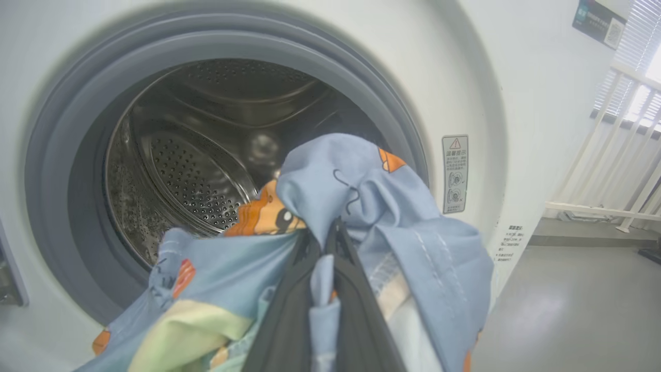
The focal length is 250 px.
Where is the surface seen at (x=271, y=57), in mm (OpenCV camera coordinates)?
(-38, -82, 164)

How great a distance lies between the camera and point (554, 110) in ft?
0.71

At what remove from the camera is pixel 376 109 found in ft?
0.64

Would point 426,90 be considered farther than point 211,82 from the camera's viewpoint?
No

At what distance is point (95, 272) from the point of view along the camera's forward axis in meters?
0.20

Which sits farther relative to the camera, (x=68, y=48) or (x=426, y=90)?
(x=426, y=90)

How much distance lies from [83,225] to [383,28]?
28.0 centimetres

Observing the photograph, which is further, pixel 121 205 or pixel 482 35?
pixel 121 205

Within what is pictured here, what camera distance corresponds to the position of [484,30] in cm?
17.4

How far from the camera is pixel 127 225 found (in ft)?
0.91

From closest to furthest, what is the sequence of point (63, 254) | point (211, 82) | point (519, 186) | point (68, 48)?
point (68, 48) < point (63, 254) < point (519, 186) < point (211, 82)

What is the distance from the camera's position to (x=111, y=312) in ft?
0.70

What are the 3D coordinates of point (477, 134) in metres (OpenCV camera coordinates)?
(0.134, -0.043, 0.226)

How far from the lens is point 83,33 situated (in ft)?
0.44

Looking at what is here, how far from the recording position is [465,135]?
0.23m

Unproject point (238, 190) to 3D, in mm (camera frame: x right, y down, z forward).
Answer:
(-198, 19, 545)

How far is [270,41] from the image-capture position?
0.519ft

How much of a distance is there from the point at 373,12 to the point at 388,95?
0.06m

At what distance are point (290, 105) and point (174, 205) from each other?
32.9 centimetres

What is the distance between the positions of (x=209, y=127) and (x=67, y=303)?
333 mm

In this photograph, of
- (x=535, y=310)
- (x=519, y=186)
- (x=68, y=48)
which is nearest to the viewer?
(x=68, y=48)

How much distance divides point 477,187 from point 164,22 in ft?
0.93

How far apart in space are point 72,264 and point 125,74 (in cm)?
15.8
